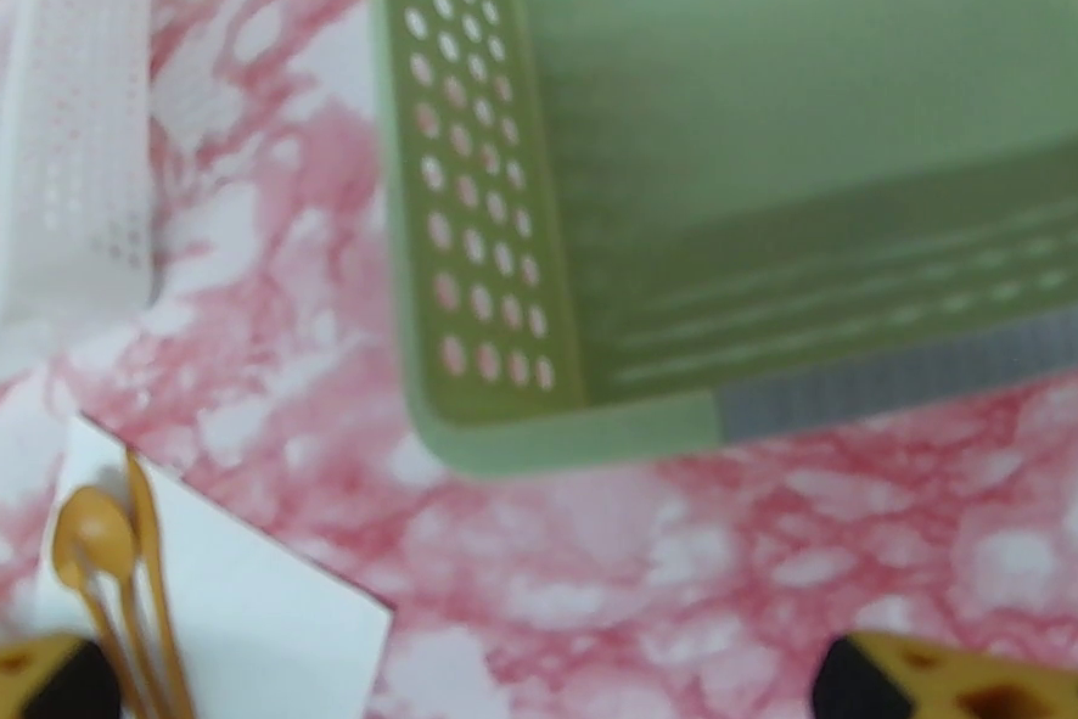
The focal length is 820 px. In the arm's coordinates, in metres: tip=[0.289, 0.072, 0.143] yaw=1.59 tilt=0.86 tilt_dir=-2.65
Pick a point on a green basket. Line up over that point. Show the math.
Green basket: at (825, 68)
Going straight down, the gripper lands at: (715, 590)
Gap right in the picture ≈ 0.050 m
Gap up in the picture ≈ 0.147 m
Picture right, in the arm's axes = (cos(yaw), sin(yaw)) = (cos(1.59), sin(1.59)) = (-0.019, 1.000)
Picture up, in the arm's axes = (-sin(yaw), cos(yaw)) = (-1.000, -0.019)
Move = gap right · picture right + gap up · picture up = 0.050 · (-0.019, 1.000) + 0.147 · (-1.000, -0.019) = (-0.148, 0.047) m
New position = tip + move = (0.289, 0.072) + (-0.148, 0.047) = (0.141, 0.119) m
Length of the move = √((-0.148)² + 0.047²) = 0.155 m
Lined up already (within 0.02 m)? 0.155 ≥ 0.02, so no
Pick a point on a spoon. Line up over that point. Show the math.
Spoon: at (73, 518)
Going straight down, the gripper lands at: (715, 590)
Gap right in the picture ≈ -0.260 m
Gap up in the picture ≈ 0.017 m
Picture right, in the arm's axes = (cos(yaw), sin(yaw)) = (cos(1.59), sin(1.59)) = (-0.019, 1.000)
Picture up, in the arm's axes = (-sin(yaw), cos(yaw)) = (-1.000, -0.019)
Move = gap right · picture right + gap up · picture up = -0.260 · (-0.019, 1.000) + 0.017 · (-1.000, -0.019) = (-0.012, -0.260) m
New position = tip + move = (0.289, 0.072) + (-0.012, -0.260) = (0.277, -0.188) m
Length of the move = √((-0.012)² + (-0.260)²) = 0.260 m
Lined up already (within 0.02 m)? 0.260 ≥ 0.02, so no
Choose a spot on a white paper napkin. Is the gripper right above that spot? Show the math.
White paper napkin: at (279, 644)
Going straight down, the gripper lands at: (715, 590)
Gap right in the picture ≈ -0.161 m
Gap up in the picture ≈ -0.026 m
Picture right, in the arm's axes = (cos(yaw), sin(yaw)) = (cos(1.59), sin(1.59)) = (-0.019, 1.000)
Picture up, in the arm's axes = (-sin(yaw), cos(yaw)) = (-1.000, -0.019)
Move = gap right · picture right + gap up · picture up = -0.161 · (-0.019, 1.000) + (-0.026) · (-1.000, -0.019) = (0.029, -0.161) m
New position = tip + move = (0.289, 0.072) + (0.029, -0.161) = (0.318, -0.089) m
Length of the move = √(0.029² + (-0.161)²) = 0.164 m
Lined up (within 0.02 m)? 0.164 ≥ 0.02, so no
